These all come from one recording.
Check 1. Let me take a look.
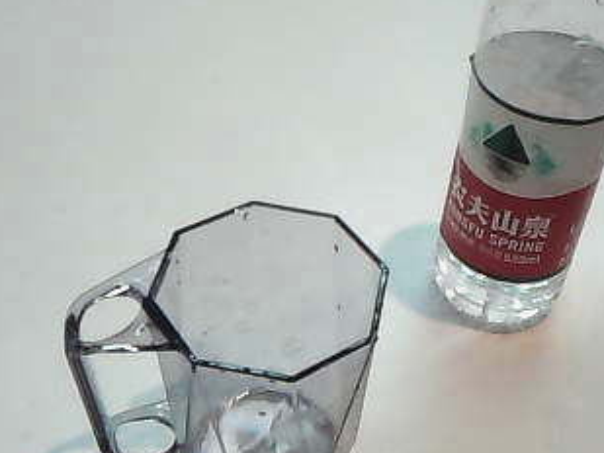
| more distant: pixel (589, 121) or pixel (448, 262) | pixel (448, 262) |
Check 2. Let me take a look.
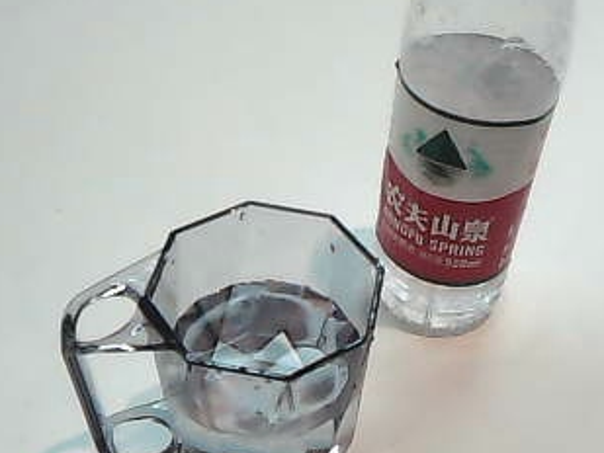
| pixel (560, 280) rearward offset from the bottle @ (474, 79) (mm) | 124 |
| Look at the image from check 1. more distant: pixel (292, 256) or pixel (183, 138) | pixel (183, 138) |
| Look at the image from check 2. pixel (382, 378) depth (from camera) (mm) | 395 |
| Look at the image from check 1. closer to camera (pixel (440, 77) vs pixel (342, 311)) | pixel (342, 311) |
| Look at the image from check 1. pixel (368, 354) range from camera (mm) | 287 |
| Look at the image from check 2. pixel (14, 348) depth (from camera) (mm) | 399 |
